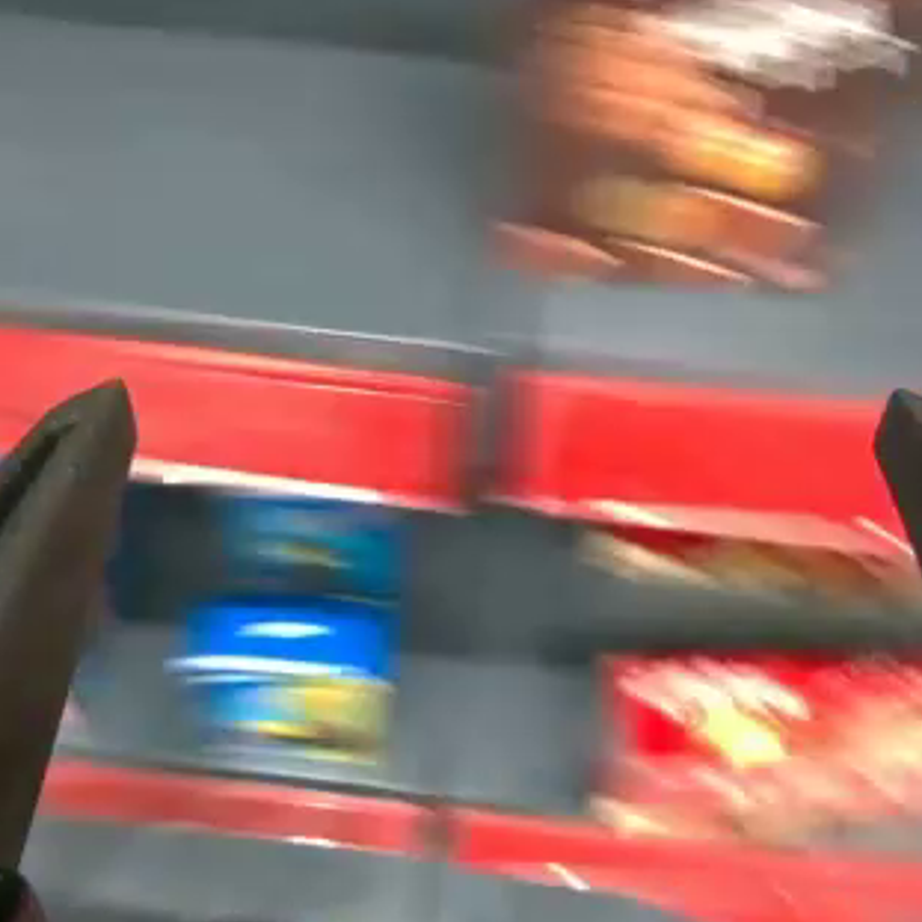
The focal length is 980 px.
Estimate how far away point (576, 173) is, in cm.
24.2
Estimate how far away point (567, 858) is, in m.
0.60
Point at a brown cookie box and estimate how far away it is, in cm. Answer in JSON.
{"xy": [721, 22], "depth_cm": 21.1}
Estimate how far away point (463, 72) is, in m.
0.33
